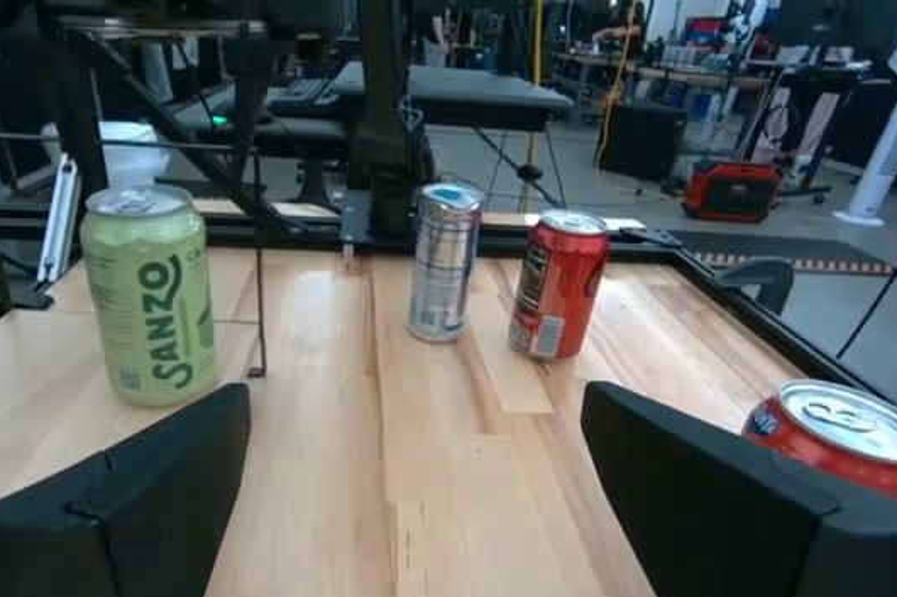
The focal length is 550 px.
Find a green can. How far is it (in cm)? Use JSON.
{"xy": [144, 227], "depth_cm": 28.2}
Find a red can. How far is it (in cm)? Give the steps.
Location: (569, 239)
Opposite edges: (544, 359), (575, 212)
Size in the image = √((575 - 544)² + (359 - 212)²) = 150 px
Physical size ≈ 12.8 cm
Depth = focal length · physical size / size in the image = 550 · 12.8 / 150 = 46.9 cm
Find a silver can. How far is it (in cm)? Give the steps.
Location: (449, 202)
Opposite edges: (438, 340), (451, 184)
Size in the image = √((451 - 438)² + (340 - 184)²) = 157 px
Physical size ≈ 13.8 cm
Depth = focal length · physical size / size in the image = 550 · 13.8 / 157 = 48.3 cm
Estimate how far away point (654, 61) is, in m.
4.541
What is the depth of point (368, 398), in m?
0.425
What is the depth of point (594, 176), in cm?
434.4
